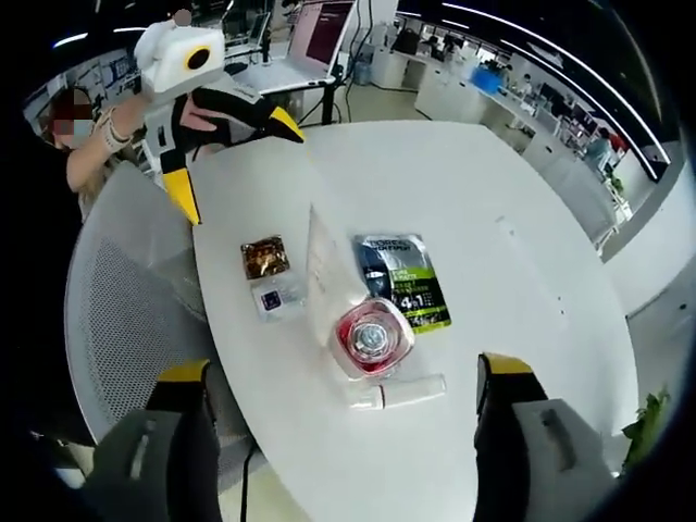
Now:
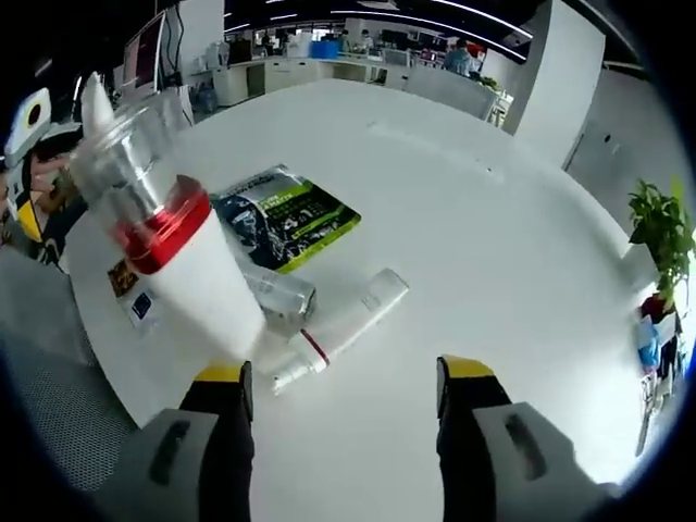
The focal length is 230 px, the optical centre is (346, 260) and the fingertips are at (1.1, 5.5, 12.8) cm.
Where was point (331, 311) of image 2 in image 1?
[401, 382]
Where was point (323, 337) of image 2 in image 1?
[390, 394]
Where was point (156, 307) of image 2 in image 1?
[285, 310]
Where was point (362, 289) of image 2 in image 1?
[424, 382]
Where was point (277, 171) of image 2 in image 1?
[413, 240]
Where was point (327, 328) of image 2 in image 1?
[394, 390]
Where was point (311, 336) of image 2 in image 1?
[383, 391]
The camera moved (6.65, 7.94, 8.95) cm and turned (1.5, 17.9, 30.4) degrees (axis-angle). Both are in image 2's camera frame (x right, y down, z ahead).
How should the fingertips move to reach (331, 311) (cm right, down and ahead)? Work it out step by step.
Same point in image 1: (401, 382)
Lens distortion: too large to triangulate
Depth by eye ~ 15.2 cm
Right of the camera = (x - centre x) * depth / focal length = (331 - 346) * 15.2 / 230 = -1.0 cm
Down from the camera = (y - centre y) * depth / focal length = (311 - 260) * 15.2 / 230 = 3.4 cm
From the fingertips = (right, down, depth) - fingertips = (-1.0, 3.4, 15.2) - (1.1, 5.5, 12.8) = (-2.1, -2.1, 2.4) cm
Between the fingers? no
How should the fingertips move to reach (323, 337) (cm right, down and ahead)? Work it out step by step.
Same point in image 1: (390, 394)
Lens distortion: too large to triangulate
Depth by eye ~ 13.8 cm
Right of the camera ~ -1.4 cm
Down from the camera ~ 4.8 cm
From the fingertips = (right, down, depth) - fingertips = (-1.4, 4.8, 13.8) - (1.1, 5.5, 12.8) = (-2.5, -0.7, 1.0) cm
Between the fingers? maybe
